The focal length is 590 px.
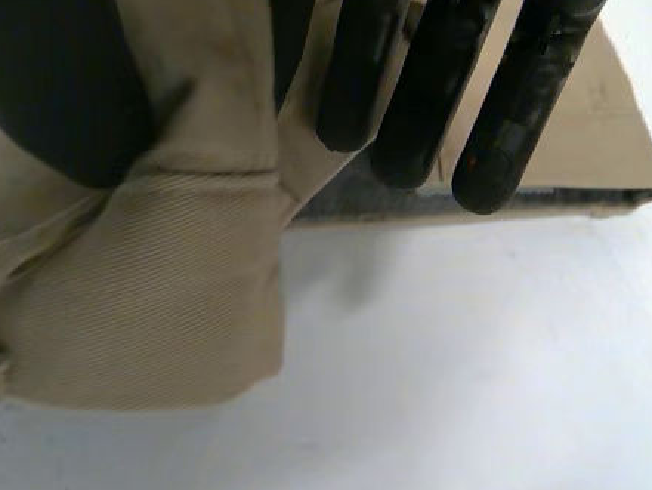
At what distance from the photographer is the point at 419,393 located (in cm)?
19.2

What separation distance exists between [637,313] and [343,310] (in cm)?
14.3

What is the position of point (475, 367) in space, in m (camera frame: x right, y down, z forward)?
(0.051, 0.042, 0.205)

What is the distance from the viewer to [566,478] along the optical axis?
0.208 metres

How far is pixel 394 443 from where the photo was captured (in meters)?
0.182

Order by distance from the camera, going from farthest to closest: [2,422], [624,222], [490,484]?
1. [624,222]
2. [490,484]
3. [2,422]

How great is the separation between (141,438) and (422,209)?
12.3cm

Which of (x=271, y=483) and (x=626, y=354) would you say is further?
(x=626, y=354)

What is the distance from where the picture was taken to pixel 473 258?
22.1 centimetres

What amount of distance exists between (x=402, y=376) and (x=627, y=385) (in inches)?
4.15

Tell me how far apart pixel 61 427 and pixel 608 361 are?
0.655ft

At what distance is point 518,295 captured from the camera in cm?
22.5

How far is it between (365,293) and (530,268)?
0.254 ft

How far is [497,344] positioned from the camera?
0.699ft

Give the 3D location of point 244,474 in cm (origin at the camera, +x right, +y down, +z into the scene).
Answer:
(-2.2, 6.2, 15.9)

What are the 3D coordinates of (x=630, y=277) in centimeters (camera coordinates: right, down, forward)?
(13.2, 1.4, 26.0)

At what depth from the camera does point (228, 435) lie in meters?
0.160

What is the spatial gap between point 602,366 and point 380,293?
0.334 feet

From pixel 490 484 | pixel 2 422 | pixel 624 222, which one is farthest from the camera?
pixel 624 222

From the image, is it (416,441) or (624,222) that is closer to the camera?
(416,441)

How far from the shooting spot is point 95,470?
143mm

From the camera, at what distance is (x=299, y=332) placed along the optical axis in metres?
0.179

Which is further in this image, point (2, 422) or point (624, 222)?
point (624, 222)
